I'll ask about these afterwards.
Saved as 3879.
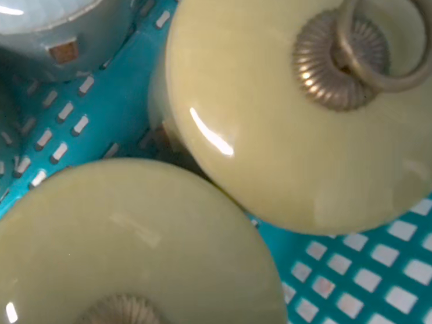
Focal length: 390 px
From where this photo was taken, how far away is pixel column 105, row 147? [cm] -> Around 17.5 centimeters
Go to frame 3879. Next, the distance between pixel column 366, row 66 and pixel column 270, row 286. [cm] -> Around 4.9 centimeters
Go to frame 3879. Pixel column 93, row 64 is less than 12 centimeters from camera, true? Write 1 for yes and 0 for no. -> 0
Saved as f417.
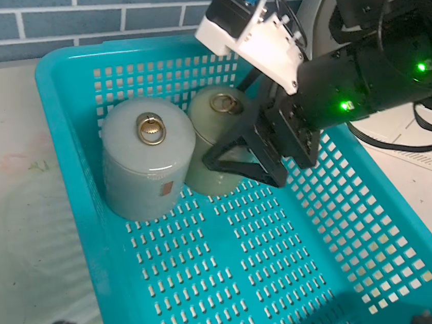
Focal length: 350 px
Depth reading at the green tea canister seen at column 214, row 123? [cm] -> Around 32.8 centimeters
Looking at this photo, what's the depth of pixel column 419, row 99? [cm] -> Around 21.6 centimeters
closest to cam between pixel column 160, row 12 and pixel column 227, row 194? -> Pixel column 227, row 194
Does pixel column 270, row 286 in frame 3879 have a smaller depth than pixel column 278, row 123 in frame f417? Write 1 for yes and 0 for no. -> 1
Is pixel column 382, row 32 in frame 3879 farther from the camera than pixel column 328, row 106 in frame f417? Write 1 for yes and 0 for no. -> 0
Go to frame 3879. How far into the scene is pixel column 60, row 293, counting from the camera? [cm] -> Around 7.7 centimeters
